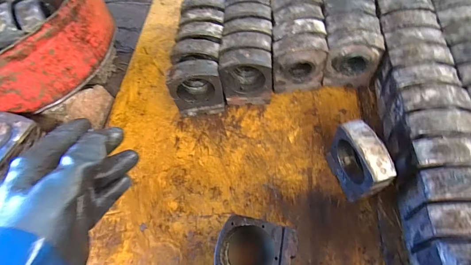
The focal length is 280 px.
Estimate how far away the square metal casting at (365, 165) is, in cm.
72.6
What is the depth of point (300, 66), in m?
0.906
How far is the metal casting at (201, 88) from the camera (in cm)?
90.5
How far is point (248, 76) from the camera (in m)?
0.867
